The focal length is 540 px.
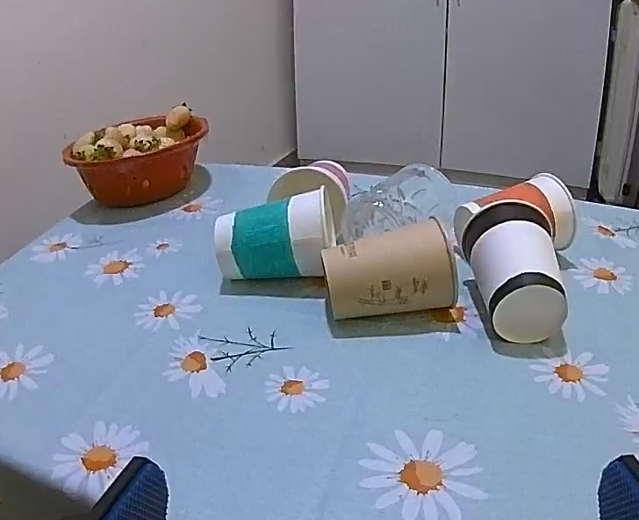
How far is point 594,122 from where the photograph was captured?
4.913ft

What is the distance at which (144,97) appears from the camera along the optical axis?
1116 millimetres

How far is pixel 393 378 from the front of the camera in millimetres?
334

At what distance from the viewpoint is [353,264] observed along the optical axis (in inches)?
14.45

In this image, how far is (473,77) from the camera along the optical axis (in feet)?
5.165

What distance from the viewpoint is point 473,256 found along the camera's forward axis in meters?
0.391

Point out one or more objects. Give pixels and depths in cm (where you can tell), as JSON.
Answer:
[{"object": "orange-banded cup", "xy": [522, 207], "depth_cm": 38.6}, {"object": "pink cup", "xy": [309, 183]}, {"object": "clear glass", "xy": [395, 198]}, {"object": "teal-sleeved cup", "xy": [276, 240], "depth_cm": 41.3}, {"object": "brown cup", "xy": [391, 282], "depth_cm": 36.3}]

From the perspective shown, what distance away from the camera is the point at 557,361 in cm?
33.6

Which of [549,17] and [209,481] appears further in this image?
[549,17]

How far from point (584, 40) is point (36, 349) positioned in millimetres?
1609

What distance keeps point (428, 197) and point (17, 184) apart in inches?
28.22

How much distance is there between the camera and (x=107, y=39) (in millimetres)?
961

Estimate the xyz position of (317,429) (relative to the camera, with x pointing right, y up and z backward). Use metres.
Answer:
(-0.002, -0.096, -0.299)

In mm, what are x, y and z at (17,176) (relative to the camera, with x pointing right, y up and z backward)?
(-518, 153, -811)

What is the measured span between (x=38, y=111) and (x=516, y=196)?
800 millimetres

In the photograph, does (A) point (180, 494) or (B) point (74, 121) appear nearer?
(A) point (180, 494)

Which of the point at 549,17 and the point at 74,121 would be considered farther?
the point at 549,17

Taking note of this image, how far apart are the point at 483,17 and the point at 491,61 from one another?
5.74 inches
